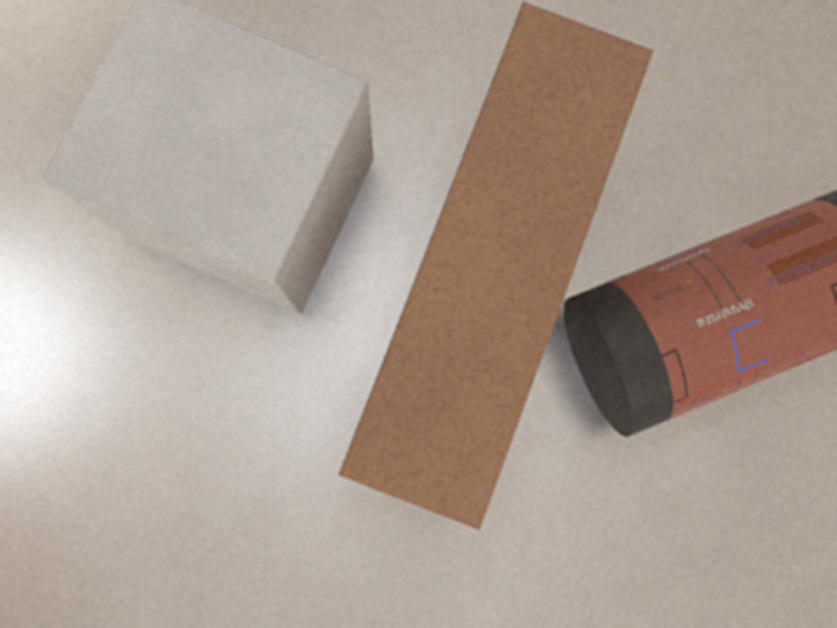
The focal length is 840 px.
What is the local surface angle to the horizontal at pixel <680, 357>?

15°

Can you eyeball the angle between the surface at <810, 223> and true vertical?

46°

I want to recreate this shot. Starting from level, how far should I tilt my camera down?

82°

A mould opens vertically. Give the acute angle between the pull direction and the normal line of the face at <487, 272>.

0°

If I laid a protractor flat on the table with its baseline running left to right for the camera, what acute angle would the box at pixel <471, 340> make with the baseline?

69°

